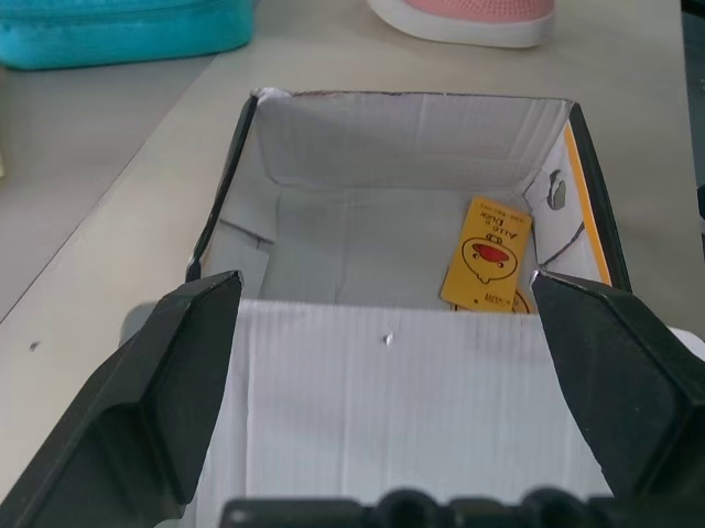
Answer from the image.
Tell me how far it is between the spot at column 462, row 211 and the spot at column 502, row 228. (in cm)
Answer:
It's about 2.6 centimetres.
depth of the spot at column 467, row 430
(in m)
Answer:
Maybe 0.146 metres.
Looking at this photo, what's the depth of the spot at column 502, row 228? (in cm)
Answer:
25.1 centimetres from the camera.
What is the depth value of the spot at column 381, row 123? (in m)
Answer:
Close to 0.236 metres.
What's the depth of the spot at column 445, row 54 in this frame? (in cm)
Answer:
The depth is 35.1 centimetres.
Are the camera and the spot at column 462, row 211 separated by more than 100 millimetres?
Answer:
yes
